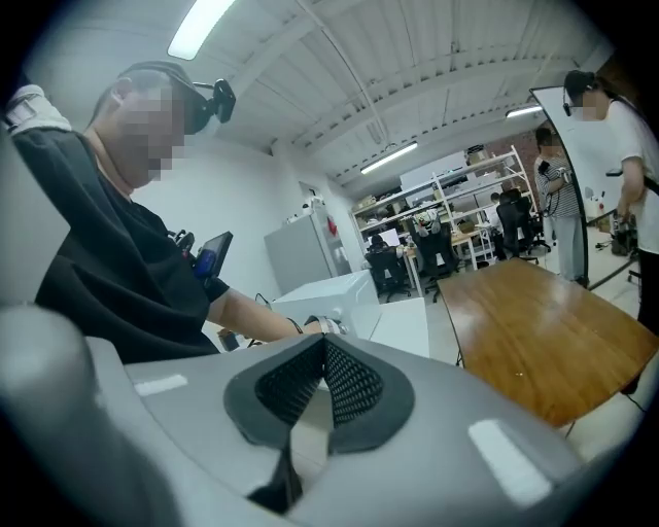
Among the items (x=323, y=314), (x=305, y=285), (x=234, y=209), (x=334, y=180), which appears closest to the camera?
(x=323, y=314)

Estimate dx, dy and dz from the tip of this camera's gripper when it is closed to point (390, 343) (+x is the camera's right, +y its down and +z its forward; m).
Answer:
(0.237, 0.266, 0.420)

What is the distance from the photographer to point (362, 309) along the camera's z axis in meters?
0.585

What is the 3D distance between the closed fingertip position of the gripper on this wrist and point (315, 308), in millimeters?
499

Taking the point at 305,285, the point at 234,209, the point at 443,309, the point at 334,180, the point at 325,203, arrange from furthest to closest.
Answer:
1. the point at 334,180
2. the point at 325,203
3. the point at 443,309
4. the point at 234,209
5. the point at 305,285

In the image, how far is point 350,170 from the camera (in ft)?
10.940

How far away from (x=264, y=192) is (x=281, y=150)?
2.363 feet

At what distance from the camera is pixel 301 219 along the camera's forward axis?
3.747 feet

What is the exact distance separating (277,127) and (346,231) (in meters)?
2.099

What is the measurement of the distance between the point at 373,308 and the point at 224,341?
0.870 metres

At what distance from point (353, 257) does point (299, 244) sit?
6.307 feet

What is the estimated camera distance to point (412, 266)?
2.180 metres

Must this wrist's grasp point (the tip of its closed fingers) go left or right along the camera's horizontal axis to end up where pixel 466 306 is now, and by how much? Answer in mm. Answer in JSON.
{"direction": "right", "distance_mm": 612}

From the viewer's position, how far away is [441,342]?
1.210 metres

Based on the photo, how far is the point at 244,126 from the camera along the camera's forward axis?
130.2 cm

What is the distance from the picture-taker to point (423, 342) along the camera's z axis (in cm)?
45.9

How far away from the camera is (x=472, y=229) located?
2.243 metres

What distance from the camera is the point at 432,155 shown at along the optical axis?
2.729m

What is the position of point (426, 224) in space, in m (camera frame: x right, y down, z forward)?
(1.175, -0.414, 1.696)

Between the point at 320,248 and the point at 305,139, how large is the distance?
187.7cm

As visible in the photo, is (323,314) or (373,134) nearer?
(323,314)

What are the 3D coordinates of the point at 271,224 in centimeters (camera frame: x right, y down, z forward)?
(-59.8, -34.9, 152.3)

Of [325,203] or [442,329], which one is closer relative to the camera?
[442,329]

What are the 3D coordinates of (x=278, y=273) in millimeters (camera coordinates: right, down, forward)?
(-432, 120, 1275)

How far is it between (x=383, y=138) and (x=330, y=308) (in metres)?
3.231

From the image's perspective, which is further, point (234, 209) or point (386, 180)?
point (386, 180)

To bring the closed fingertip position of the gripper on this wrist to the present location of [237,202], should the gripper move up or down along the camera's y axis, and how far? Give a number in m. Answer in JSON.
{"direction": "up", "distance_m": 0.568}
